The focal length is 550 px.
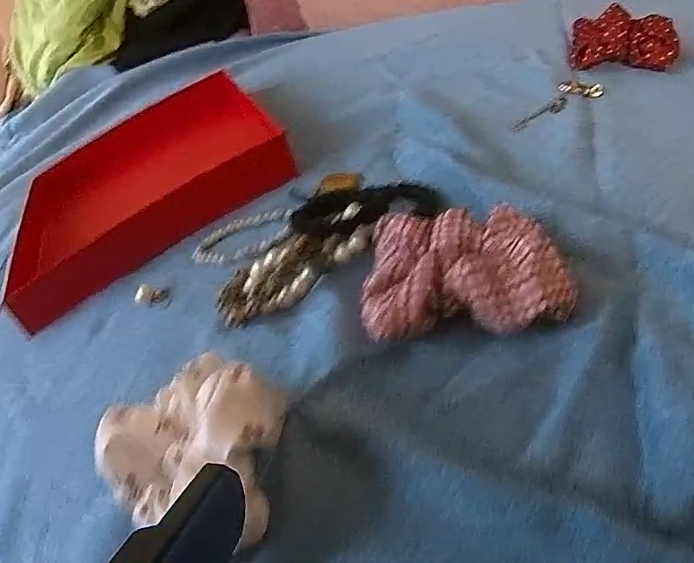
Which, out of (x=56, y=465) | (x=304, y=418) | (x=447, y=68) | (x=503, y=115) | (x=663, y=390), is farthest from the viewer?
(x=447, y=68)

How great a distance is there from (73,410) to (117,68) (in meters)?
0.673

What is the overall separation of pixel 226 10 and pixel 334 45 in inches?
11.38

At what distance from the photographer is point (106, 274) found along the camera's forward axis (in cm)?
36.3

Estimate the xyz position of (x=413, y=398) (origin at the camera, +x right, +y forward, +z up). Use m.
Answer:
(0.025, 0.212, -0.046)

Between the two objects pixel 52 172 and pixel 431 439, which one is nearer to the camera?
pixel 431 439

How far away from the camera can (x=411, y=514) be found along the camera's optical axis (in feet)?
0.576

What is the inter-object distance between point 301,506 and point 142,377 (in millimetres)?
135

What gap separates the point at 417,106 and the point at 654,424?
12.33 inches

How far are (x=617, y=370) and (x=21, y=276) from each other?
1.381 feet

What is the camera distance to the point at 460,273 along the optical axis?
21.7cm

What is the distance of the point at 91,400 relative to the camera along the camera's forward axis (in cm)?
28.5

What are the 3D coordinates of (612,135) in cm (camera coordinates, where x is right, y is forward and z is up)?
(16.1, 30.6, 9.4)

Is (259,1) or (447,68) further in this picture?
(259,1)

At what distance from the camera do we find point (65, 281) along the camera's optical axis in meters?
0.352

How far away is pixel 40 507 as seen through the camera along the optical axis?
0.242m

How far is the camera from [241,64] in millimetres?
651

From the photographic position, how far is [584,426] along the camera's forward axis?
6.93 inches

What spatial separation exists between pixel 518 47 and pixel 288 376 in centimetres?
36.9

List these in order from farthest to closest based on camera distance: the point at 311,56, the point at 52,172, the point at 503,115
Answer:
the point at 311,56
the point at 52,172
the point at 503,115

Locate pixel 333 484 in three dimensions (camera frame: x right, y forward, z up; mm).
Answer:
(-7, 194, -74)

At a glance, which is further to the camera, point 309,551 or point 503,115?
point 503,115

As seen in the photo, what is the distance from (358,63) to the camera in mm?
528
